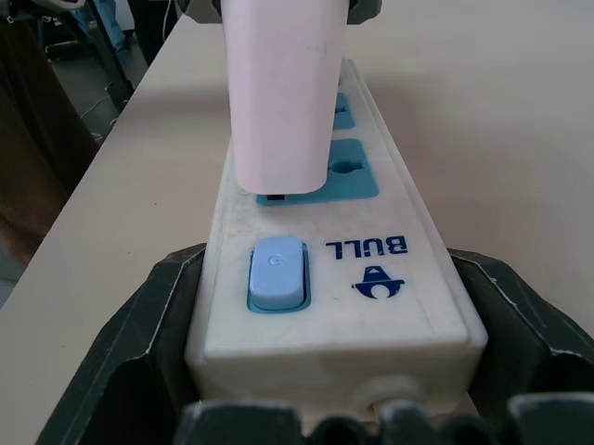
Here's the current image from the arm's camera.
The z-distance from the camera to point (288, 50) is 6.7 centimetres.
The camera's distance to point (314, 106) comes out to 7.4 centimetres.
The distance from the camera to point (241, 239) is 8.4 centimetres.
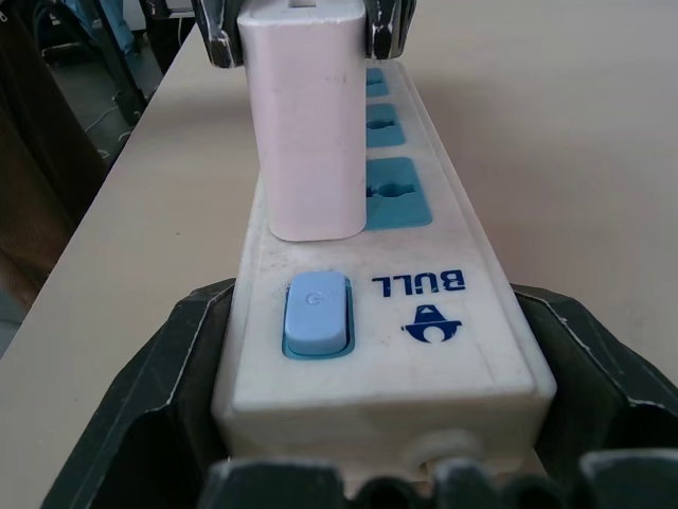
The z-distance from the camera to point (273, 142) is 7.9 centimetres.
The camera's distance to point (361, 169) comes out to 8.6 centimetres.
The distance from the camera to point (576, 399) is 6.5 centimetres.
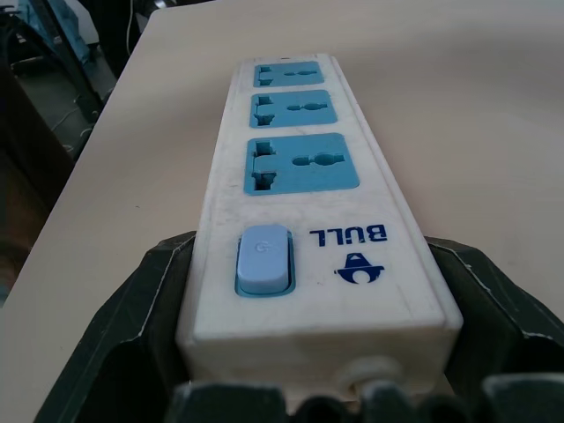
The z-distance from the camera to point (221, 206) is 9.3 centimetres.
The camera's distance to point (317, 210) comes out to 8.8 centimetres.
The distance from the camera to point (338, 298) is 6.9 centimetres.
